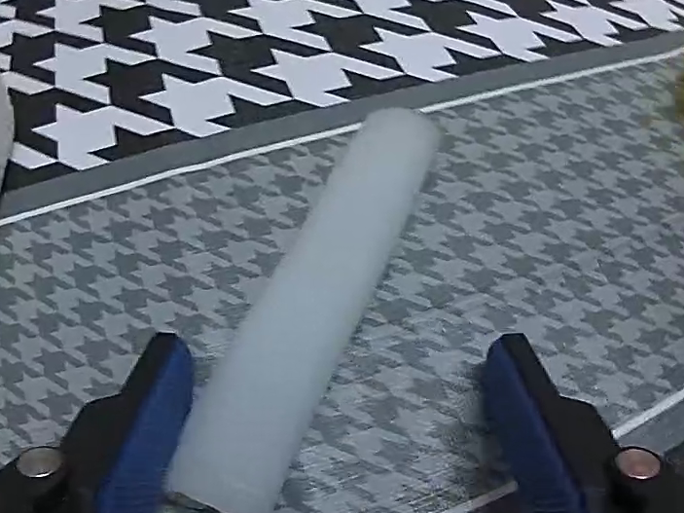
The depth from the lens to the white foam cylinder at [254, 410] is 11.1 cm.
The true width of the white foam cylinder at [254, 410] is 2.1 cm.
